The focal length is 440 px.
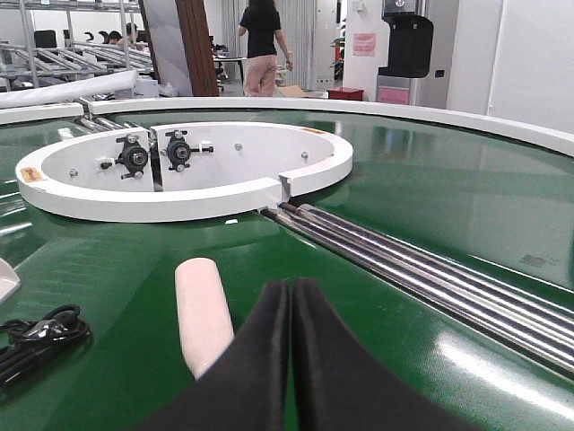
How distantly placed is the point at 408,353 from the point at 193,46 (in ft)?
6.30

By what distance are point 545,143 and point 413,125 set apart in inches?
14.85

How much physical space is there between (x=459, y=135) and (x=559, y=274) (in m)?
0.76

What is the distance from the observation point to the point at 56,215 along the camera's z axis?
25.90 inches

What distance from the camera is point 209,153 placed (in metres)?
1.17

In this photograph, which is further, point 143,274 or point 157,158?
point 157,158

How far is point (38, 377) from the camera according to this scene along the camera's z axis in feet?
1.16

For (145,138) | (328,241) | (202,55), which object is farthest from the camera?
(202,55)

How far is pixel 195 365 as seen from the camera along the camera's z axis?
0.29 meters

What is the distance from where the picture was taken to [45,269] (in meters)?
0.51

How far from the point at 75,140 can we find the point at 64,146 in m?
0.06

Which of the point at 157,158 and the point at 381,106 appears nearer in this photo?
the point at 157,158

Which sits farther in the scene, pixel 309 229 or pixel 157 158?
pixel 157 158

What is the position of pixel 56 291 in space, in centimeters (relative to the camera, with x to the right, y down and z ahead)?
(-24.2, 9.5, 46.8)

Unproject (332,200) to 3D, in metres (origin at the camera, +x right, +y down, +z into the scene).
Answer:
(0.075, 0.000, 0.735)

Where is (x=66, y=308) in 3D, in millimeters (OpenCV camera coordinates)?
(-204, 100, 412)

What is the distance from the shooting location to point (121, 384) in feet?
1.13

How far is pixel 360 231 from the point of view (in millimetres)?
613

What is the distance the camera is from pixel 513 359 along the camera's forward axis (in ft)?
1.21

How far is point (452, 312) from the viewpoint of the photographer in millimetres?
431

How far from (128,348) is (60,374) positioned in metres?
0.05

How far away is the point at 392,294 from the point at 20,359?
339 millimetres

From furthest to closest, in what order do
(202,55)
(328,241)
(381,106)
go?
1. (202,55)
2. (381,106)
3. (328,241)
